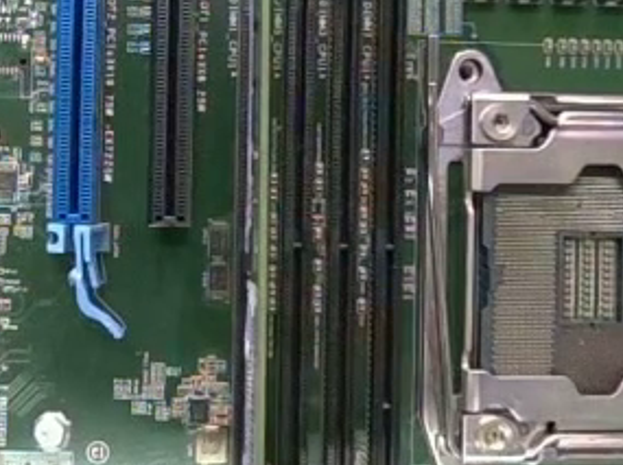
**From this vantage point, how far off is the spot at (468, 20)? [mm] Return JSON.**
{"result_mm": 199}

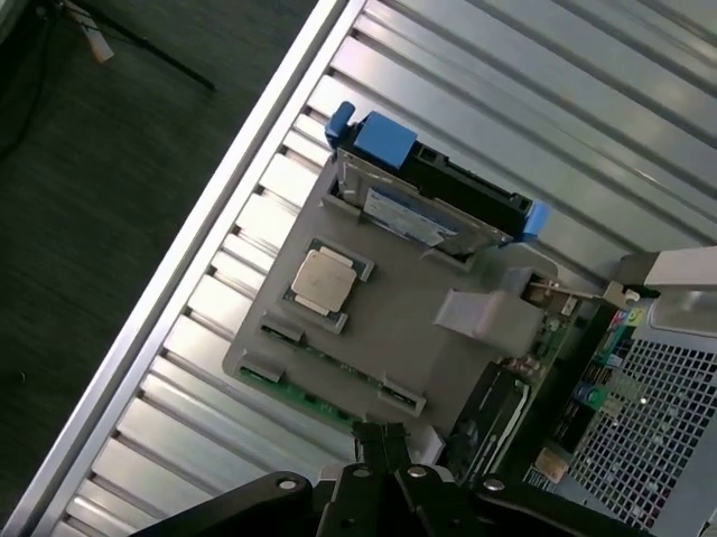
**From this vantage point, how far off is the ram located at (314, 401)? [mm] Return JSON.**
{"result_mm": 352}

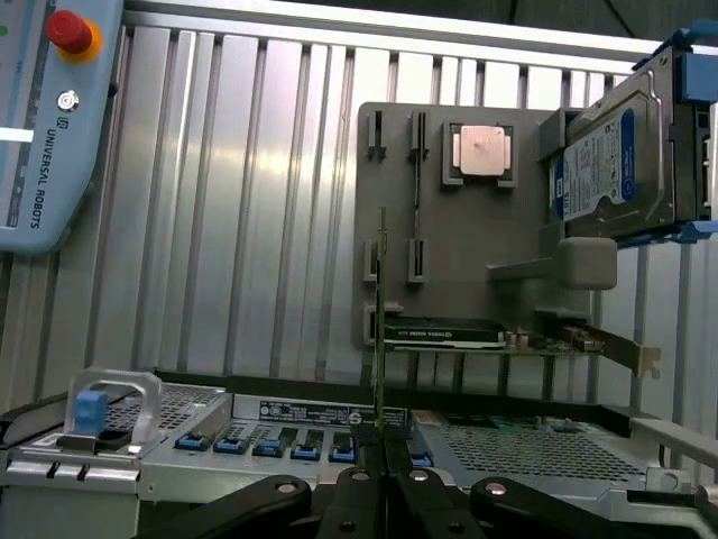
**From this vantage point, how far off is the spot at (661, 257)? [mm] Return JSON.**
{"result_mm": 396}

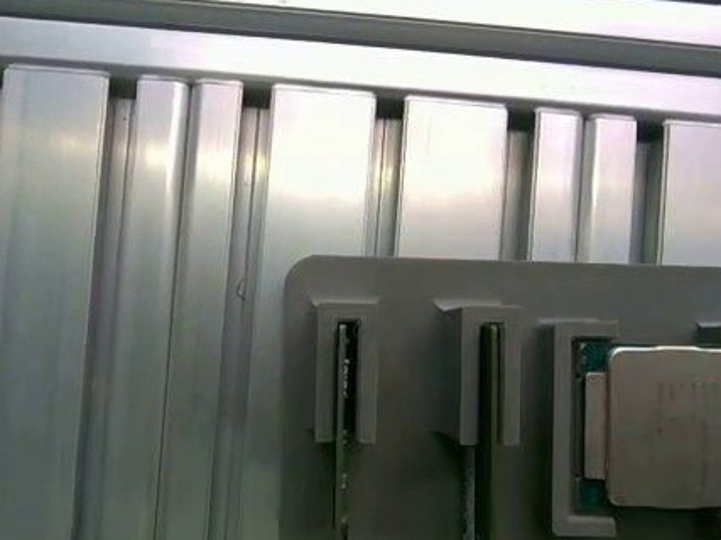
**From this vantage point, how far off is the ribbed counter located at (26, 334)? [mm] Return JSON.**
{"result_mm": 186}

